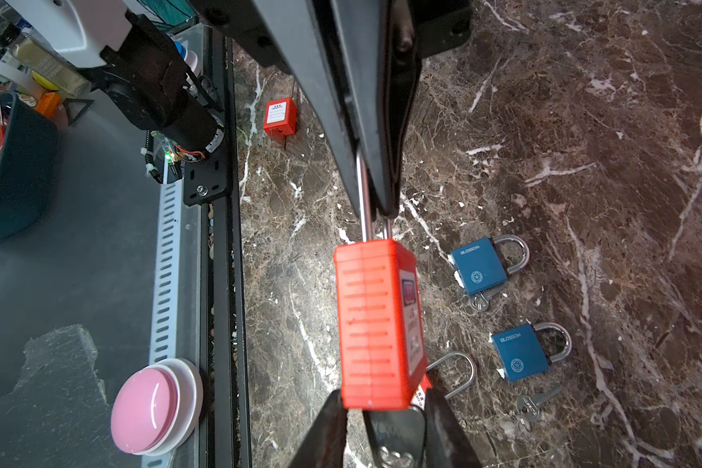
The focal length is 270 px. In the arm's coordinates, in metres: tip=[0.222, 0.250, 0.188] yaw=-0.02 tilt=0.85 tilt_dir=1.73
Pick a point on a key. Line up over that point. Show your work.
Key: pixel (391, 442)
Where the gripper would land: (379, 402)
Error right in the picture ≈ 0.005 m
Error up in the picture ≈ -0.010 m
Picture right, in the arm's axes = (cos(yaw), sin(yaw)) = (cos(-0.02), sin(-0.02)) = (1.000, -0.020)
Picture up, in the arm's axes = (-sin(yaw), cos(yaw)) = (0.020, 1.000)
Move = error right × picture right + error up × picture up = 0.005 × (1.000, -0.020) + (-0.010) × (0.020, 1.000) = (0.005, -0.010) m
New position = tip + move = (0.222, 0.250) + (0.005, -0.010) = (0.227, 0.240) m
Length of the move = √(0.005² + (-0.010)²) = 0.011 m
Lined up before moving (within 0.02 m)? 0.011 < 0.02, so yes
